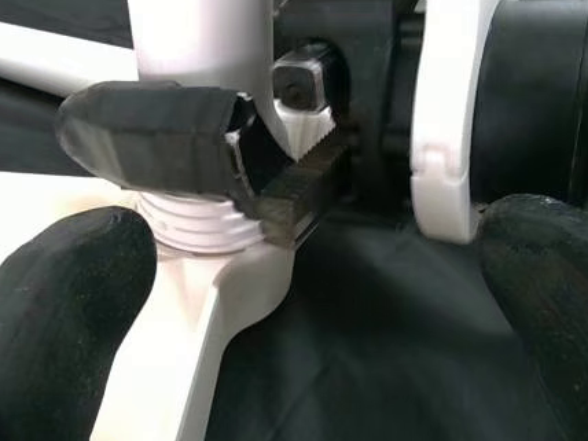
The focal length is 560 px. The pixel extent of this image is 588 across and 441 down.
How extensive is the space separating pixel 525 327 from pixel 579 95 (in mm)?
42

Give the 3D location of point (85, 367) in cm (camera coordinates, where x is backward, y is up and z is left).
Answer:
(-7.2, -1.9, 2.7)

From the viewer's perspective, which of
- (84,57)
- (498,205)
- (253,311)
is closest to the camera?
(498,205)

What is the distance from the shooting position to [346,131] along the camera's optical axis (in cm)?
12.5

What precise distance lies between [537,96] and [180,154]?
0.218 feet

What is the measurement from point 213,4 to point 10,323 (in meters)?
0.083

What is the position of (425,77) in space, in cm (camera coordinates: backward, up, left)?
(-10.3, 2.6, -2.4)

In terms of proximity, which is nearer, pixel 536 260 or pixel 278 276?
pixel 536 260

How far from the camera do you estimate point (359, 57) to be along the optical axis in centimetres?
11.6

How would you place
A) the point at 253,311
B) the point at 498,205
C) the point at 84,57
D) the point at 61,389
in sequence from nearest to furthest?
1. the point at 61,389
2. the point at 498,205
3. the point at 253,311
4. the point at 84,57

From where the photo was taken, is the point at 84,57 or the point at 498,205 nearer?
the point at 498,205

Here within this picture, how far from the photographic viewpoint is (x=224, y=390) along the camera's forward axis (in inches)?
6.09

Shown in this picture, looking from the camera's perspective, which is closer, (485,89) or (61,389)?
(61,389)

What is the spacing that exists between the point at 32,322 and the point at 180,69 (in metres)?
0.075

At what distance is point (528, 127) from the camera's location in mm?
103

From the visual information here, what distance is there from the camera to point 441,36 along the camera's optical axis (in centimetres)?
10.1

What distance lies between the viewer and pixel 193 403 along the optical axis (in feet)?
0.432

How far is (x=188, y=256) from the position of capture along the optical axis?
15.1 cm

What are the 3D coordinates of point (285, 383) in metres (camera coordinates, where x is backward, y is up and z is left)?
(-0.158, -0.045, 0.003)

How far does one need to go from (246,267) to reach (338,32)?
0.218ft

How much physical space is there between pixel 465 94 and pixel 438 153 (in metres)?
0.012

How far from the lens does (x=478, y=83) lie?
104 millimetres

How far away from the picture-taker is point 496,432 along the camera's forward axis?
0.493 feet
